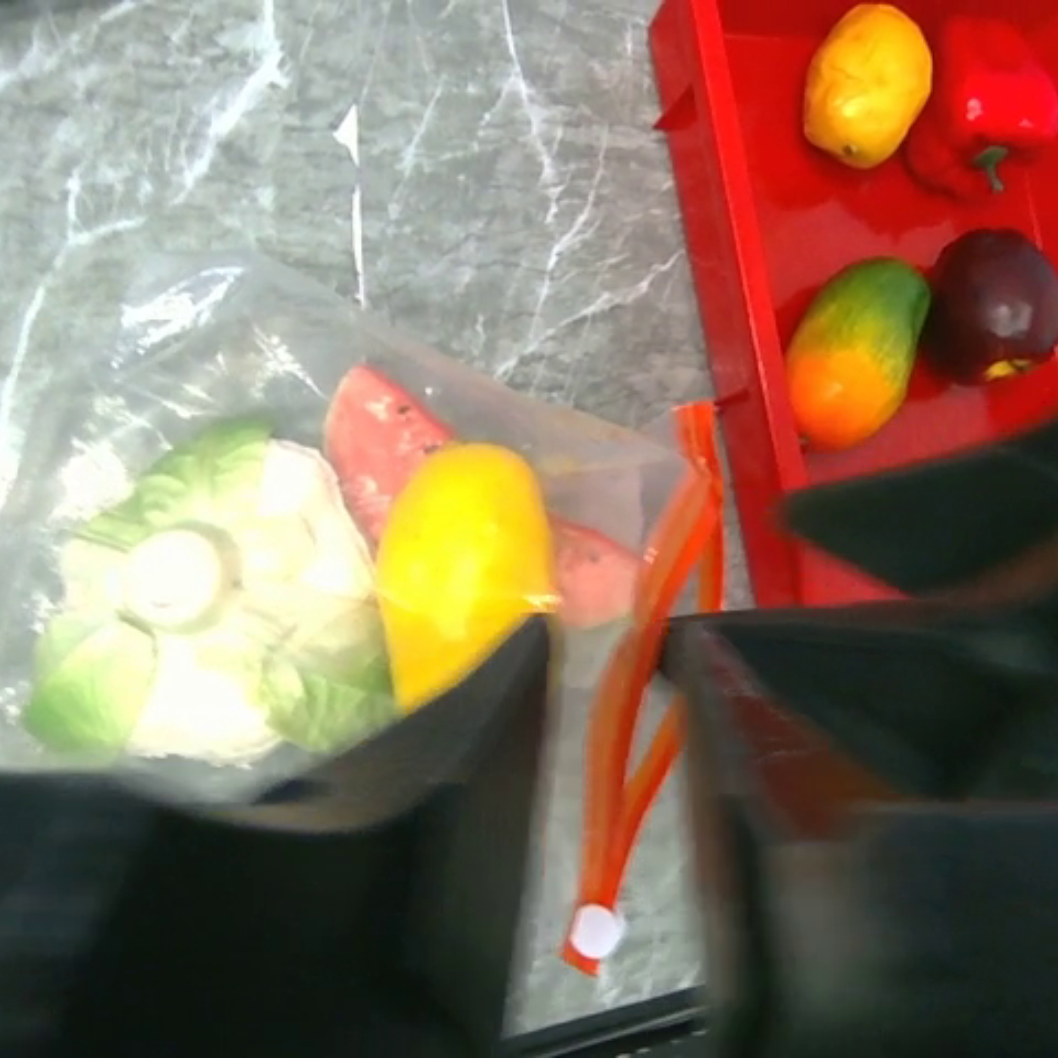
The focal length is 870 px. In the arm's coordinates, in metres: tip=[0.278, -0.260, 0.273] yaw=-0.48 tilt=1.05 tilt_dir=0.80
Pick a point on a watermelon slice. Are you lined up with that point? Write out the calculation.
Watermelon slice: pixel (380, 435)
Where the gripper would land if it went straight down: (429, 626)
Error right in the picture ≈ -0.010 m
Error up in the picture ≈ 0.075 m
Picture right, in the arm's axes = (cos(yaw), sin(yaw)) = (cos(-0.48), sin(-0.48)) = (0.887, -0.462)
Picture up, in the arm's axes = (-sin(yaw), cos(yaw)) = (0.462, 0.887)
Move = error right * picture right + error up * picture up = -0.010 * (0.887, -0.462) + 0.075 * (0.462, 0.887) = (0.026, 0.071) m
Goal = tip + move = (0.278, -0.260) + (0.026, 0.071) = (0.304, -0.189) m
Length of the move = sqrt(0.026^2 + 0.071^2) = 0.076 m
Lined up (within 0.02 m)? 0.076 >= 0.02, so no
